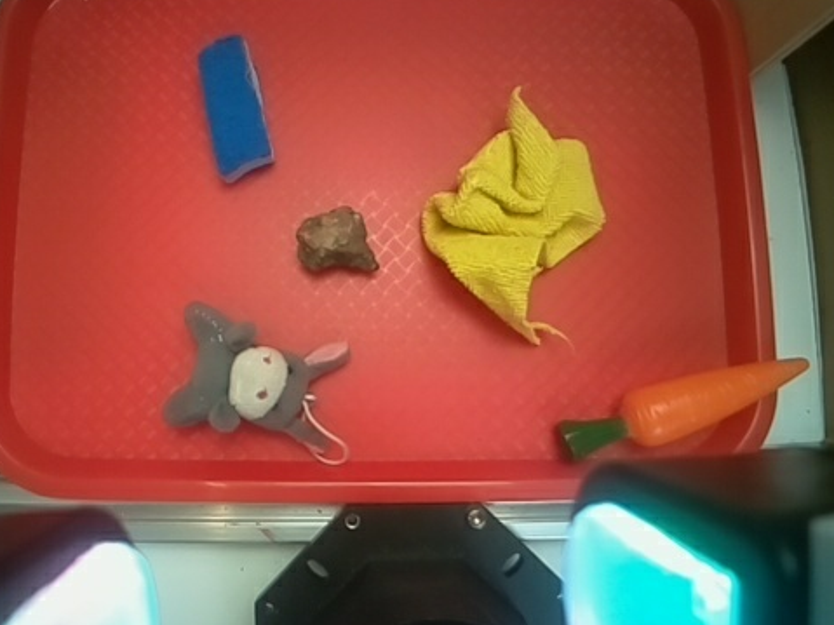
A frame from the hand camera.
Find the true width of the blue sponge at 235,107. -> Probably around 1.2 inches.
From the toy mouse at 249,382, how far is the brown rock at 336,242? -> Straight line: 3.3 inches.
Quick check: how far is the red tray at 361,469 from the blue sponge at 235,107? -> My estimate is 8.1 inches.
